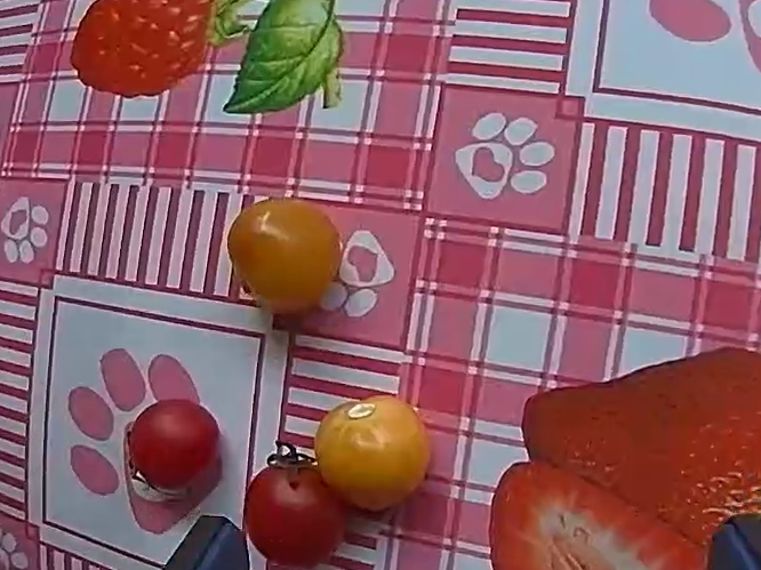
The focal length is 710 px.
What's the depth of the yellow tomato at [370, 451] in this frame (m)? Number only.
0.128
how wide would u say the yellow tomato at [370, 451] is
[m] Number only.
0.022
